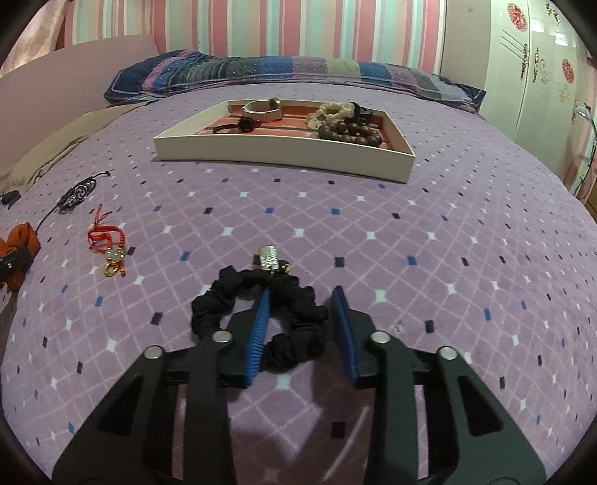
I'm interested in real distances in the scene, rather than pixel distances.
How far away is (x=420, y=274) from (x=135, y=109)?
1.106 metres

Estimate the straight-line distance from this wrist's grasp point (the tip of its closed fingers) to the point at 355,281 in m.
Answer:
0.037

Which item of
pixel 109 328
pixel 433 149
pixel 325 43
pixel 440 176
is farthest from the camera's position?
pixel 325 43

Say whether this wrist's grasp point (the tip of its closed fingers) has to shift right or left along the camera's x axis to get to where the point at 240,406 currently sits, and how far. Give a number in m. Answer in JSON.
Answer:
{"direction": "left", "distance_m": 0.028}

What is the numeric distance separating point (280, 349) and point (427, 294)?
98mm

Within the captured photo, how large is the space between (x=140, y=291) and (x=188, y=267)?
39mm

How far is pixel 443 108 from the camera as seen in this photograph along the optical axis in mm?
802

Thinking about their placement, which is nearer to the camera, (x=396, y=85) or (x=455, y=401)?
(x=455, y=401)

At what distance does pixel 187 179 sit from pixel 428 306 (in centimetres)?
24.9

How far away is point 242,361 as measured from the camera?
0.065m

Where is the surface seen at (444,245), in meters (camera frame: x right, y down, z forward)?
(0.119, 0.007, 0.160)

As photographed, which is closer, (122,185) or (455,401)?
(455,401)

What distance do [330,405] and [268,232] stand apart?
120 mm

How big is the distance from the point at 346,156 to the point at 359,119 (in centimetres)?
19.1

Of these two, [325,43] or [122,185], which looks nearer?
[122,185]

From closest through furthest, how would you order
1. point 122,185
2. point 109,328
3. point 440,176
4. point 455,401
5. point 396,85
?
point 455,401
point 109,328
point 122,185
point 440,176
point 396,85

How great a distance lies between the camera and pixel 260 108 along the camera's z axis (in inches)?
15.88

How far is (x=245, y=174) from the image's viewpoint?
233 millimetres

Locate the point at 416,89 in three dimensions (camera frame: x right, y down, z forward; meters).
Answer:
(0.622, -0.774, 0.907)

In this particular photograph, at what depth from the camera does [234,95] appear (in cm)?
65.1

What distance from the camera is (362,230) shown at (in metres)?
0.171

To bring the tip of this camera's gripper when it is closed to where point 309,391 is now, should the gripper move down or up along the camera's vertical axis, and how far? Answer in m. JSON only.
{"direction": "down", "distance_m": 0.036}

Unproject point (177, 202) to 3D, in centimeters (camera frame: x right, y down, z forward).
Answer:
(-11.3, -3.3, 19.3)

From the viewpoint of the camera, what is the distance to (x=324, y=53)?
1.269 meters

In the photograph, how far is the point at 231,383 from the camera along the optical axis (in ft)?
0.202

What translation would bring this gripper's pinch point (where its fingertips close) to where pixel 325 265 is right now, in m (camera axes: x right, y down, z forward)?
(0.017, -0.019, 0.017)

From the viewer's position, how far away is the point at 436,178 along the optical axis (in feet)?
0.825
